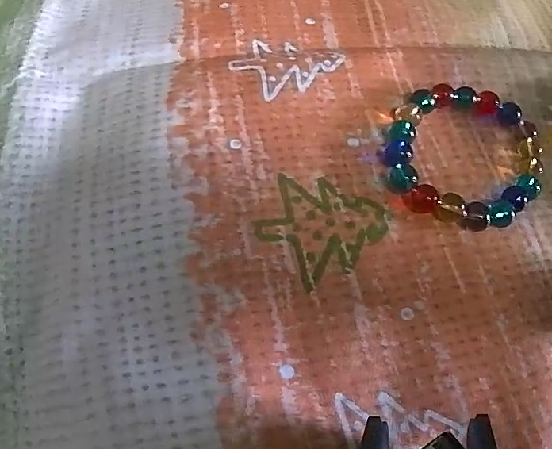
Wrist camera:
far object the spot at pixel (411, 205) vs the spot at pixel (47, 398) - the spot at pixel (411, 205)
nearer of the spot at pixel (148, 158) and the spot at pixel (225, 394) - the spot at pixel (225, 394)
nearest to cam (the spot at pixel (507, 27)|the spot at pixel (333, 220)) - the spot at pixel (333, 220)
